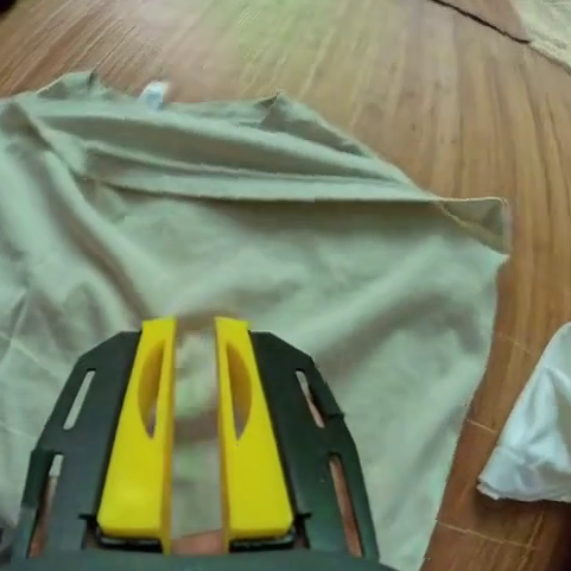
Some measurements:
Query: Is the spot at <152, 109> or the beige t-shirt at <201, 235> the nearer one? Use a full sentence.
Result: Of the spot at <152, 109> and the beige t-shirt at <201, 235>, the lower depth value goes to the beige t-shirt at <201, 235>.
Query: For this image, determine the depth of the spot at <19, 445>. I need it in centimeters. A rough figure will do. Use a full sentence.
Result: From the lens, the spot at <19, 445> is about 17 centimeters away.
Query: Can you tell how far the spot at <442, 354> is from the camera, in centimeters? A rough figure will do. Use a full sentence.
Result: From the lens, the spot at <442, 354> is about 22 centimeters away.
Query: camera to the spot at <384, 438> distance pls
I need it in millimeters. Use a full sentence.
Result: The distance between the lens and the spot at <384, 438> is 191 millimeters.
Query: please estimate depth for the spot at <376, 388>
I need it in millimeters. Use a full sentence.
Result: The range from the camera to the spot at <376, 388> is 204 millimeters.
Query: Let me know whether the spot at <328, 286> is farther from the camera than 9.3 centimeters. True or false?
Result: true
